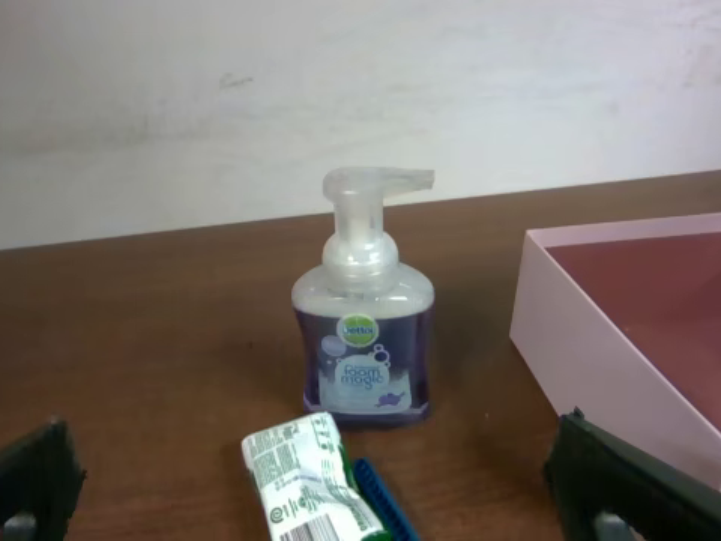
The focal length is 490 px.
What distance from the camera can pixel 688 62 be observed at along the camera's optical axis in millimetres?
613

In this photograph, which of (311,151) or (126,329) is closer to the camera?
(126,329)

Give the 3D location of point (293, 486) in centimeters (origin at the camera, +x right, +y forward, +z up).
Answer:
(-3.4, 24.4, -10.9)

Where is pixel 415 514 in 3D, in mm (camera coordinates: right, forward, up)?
(29, 264, -131)

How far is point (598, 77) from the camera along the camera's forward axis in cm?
60.4

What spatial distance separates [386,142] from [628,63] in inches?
11.72

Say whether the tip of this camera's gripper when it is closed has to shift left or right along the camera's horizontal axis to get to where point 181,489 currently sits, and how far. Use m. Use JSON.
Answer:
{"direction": "left", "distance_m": 0.097}

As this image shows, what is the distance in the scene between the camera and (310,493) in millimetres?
240

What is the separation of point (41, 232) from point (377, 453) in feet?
1.728

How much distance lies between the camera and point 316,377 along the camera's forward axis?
30.2cm

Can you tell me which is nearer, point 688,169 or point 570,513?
point 570,513

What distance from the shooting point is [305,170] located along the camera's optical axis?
60.1cm

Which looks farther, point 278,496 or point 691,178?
point 691,178

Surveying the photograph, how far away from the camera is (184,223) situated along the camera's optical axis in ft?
1.993

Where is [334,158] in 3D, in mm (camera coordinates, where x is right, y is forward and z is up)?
(-34, 600, 138)

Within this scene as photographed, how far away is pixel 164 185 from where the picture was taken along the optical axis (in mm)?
580

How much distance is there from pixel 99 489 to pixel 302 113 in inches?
17.20

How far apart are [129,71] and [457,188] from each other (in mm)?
416

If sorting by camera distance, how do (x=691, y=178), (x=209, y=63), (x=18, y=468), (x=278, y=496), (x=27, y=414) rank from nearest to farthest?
(x=18, y=468), (x=278, y=496), (x=27, y=414), (x=209, y=63), (x=691, y=178)

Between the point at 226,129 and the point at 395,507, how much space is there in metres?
0.455

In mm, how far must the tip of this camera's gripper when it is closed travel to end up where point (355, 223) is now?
170

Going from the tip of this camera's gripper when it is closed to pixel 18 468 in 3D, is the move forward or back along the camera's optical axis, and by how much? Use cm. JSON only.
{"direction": "back", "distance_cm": 2.3}

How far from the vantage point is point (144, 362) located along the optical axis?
15.01 inches

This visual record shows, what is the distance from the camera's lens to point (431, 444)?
30.5 cm

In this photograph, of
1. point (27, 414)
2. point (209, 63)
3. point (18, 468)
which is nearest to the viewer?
point (18, 468)

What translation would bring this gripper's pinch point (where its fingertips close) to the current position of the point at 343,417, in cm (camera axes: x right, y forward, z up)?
(-0.2, 21.6, -5.9)

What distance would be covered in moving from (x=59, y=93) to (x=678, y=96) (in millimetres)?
734
